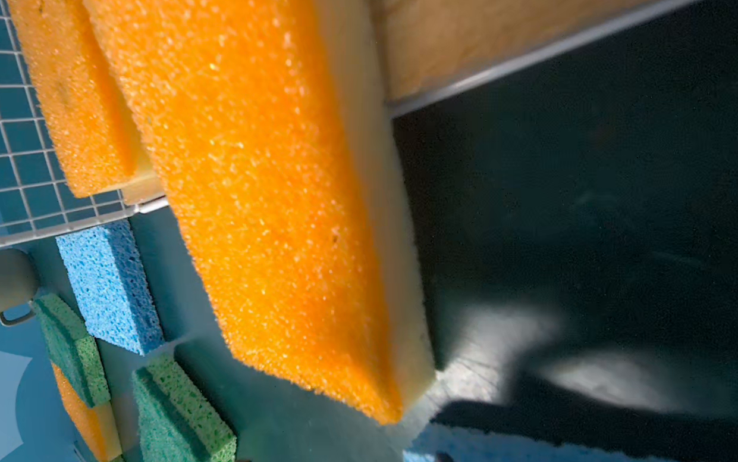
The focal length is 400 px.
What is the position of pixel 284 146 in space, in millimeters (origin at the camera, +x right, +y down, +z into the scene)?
(-17, -15, 79)

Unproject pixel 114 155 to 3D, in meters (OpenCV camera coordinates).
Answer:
(-0.087, -0.024, 0.130)

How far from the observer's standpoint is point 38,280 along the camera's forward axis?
1.427 feet

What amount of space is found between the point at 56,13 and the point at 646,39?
0.542 feet

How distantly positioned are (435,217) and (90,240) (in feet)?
0.726

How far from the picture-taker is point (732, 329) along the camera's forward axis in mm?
71

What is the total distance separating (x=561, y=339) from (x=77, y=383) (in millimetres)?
407

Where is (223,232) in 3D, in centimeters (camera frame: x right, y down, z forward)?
(-3.8, 0.0, 10.2)

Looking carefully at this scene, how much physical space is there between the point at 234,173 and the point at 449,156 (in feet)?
0.161

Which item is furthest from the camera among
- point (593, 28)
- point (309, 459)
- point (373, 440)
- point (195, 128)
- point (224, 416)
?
point (224, 416)

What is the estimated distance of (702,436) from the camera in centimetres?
7.7

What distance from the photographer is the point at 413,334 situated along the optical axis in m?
0.096

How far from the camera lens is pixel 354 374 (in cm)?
9.5

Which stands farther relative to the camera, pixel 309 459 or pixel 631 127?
pixel 309 459

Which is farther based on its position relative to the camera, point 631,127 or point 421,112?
point 421,112

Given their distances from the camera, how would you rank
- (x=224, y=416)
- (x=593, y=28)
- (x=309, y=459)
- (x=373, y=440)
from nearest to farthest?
1. (x=593, y=28)
2. (x=373, y=440)
3. (x=309, y=459)
4. (x=224, y=416)

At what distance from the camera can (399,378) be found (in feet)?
0.304

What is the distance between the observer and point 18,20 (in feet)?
0.501

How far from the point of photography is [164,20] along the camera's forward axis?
0.278 ft

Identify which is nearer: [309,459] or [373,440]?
[373,440]

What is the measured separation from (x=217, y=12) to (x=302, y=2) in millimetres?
20

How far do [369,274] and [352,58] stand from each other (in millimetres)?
38

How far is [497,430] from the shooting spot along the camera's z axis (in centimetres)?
10.3
